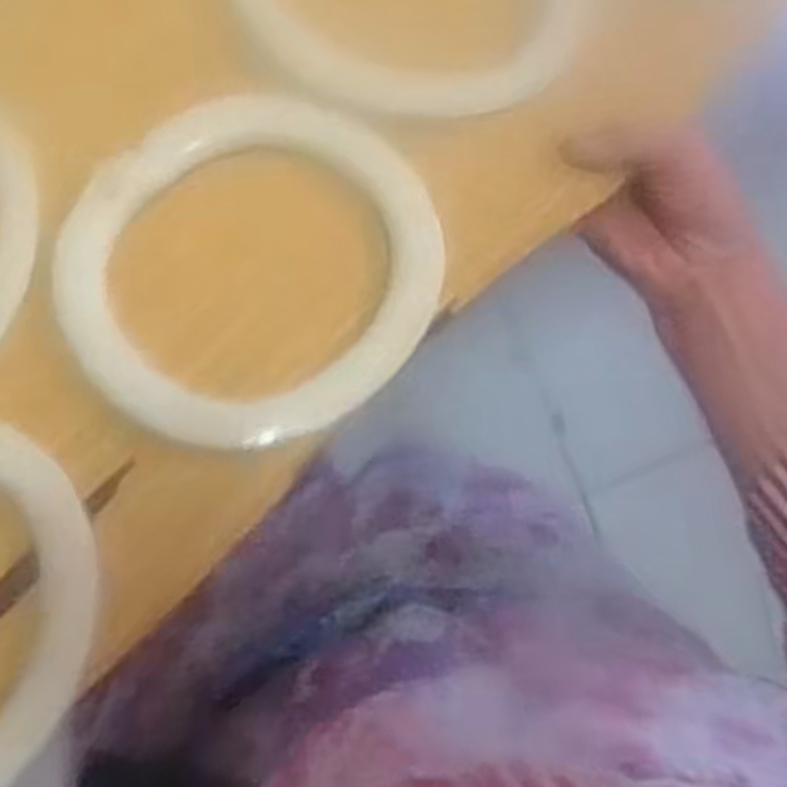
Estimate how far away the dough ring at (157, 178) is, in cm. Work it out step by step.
Edge pixels: (50, 274), (445, 274)
Physical size ≈ 17.2 cm
Size in the image = 445 - 50 = 395 px
Focal length ≈ 1080 px
Distance from the camera = focal length × physical size / size in the image = 1080 × 17.2 / 395 = 47.0 cm
